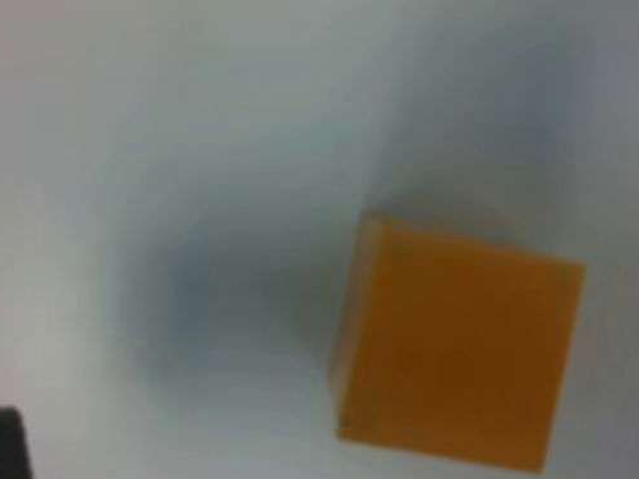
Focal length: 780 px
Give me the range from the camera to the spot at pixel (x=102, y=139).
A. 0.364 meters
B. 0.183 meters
B
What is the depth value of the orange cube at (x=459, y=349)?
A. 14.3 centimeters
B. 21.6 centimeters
A
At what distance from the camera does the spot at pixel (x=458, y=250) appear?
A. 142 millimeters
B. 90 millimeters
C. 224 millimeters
A
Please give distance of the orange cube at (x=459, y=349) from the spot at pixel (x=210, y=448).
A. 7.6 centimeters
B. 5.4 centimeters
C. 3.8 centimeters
A
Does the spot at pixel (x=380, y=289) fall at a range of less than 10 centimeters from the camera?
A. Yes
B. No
B
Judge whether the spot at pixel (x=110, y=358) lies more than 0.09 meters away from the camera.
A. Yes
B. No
A
